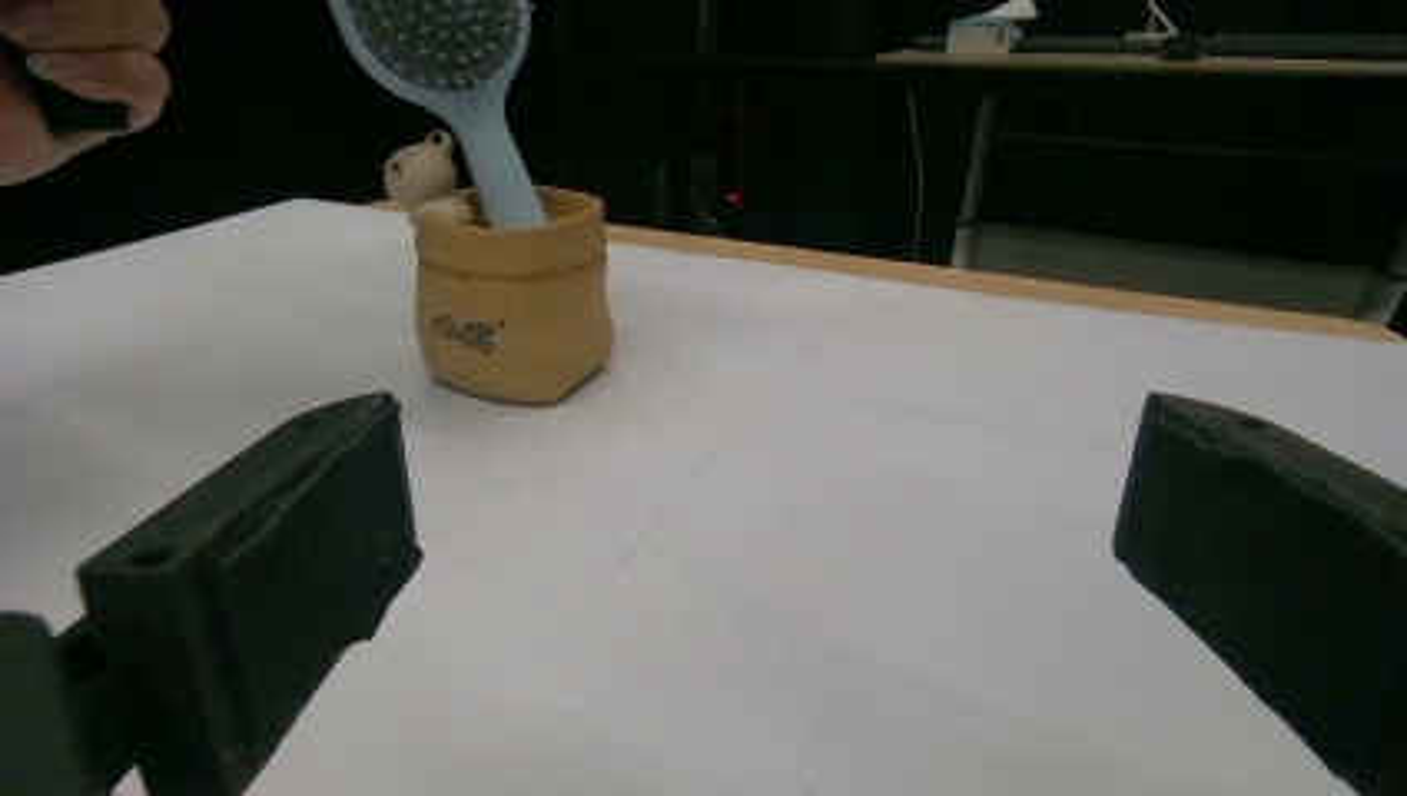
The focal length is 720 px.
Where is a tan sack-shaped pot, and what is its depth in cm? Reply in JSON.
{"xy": [516, 333], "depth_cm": 28.6}
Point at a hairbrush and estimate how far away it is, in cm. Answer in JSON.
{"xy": [436, 48], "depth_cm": 26.6}
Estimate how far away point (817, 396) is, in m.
0.31
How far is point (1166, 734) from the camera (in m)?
0.16
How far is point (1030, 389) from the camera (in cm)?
31.0
